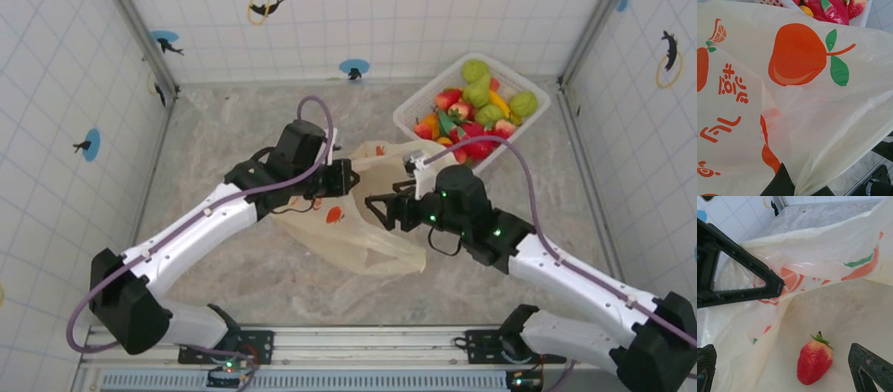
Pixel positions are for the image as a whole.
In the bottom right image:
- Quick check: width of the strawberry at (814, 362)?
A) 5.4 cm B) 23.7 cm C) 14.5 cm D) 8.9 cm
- A
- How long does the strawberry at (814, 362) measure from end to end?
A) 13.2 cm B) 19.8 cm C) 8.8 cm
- C
